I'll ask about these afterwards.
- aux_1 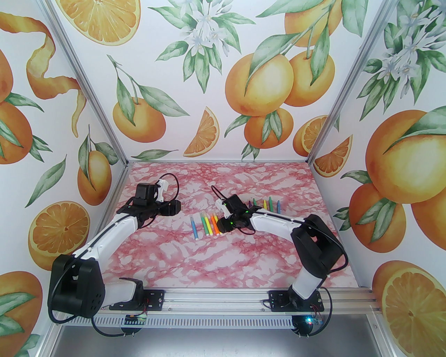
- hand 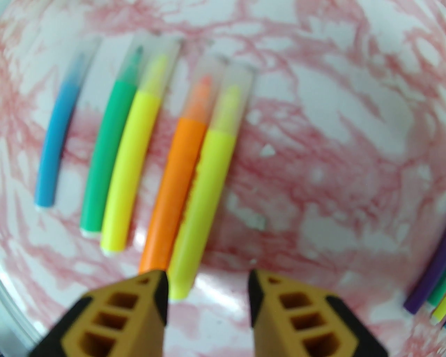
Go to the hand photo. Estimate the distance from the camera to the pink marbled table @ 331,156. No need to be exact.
11 cm.
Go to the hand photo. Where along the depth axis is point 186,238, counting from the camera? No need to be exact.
11 cm.
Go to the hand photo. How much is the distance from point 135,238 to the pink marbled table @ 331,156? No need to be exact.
12 cm.
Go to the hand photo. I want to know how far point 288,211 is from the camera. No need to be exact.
12 cm.
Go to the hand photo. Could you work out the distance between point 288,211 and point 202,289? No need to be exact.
7 cm.
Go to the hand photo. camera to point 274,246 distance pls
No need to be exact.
12 cm.
